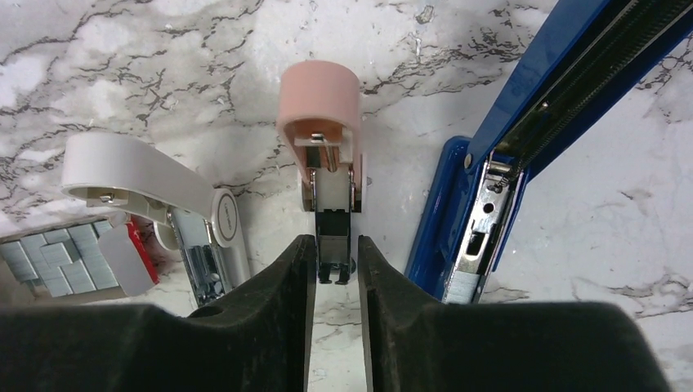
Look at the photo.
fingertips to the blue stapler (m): 0.11
